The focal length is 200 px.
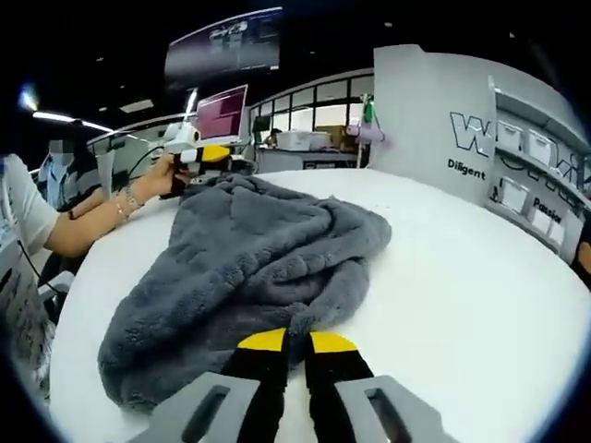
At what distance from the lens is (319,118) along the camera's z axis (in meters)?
3.788

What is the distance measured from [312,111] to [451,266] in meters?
4.721

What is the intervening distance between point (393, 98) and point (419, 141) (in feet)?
2.301

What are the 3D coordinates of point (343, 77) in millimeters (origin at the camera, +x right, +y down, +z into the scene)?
(924, -3183, 2826)

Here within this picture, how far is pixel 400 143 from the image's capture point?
212.3 cm

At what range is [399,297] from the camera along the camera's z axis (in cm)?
17.4

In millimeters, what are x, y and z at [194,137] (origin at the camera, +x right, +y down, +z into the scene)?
(-222, -217, 337)

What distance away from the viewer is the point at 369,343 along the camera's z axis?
0.426ft

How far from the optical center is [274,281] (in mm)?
147

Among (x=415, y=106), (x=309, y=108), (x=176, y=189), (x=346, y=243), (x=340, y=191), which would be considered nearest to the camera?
(x=346, y=243)

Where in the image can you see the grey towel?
(242, 269)

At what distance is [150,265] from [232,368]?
220 millimetres

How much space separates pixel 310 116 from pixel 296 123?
530 mm

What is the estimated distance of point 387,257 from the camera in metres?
0.239

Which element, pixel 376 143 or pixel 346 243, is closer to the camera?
pixel 346 243

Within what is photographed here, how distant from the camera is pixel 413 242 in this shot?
0.281 m

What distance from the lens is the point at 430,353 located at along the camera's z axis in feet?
0.364

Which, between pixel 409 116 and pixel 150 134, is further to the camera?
pixel 150 134

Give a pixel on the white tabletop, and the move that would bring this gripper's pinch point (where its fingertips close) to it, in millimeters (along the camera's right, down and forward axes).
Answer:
(462, 277), offset (216, -1, 67)
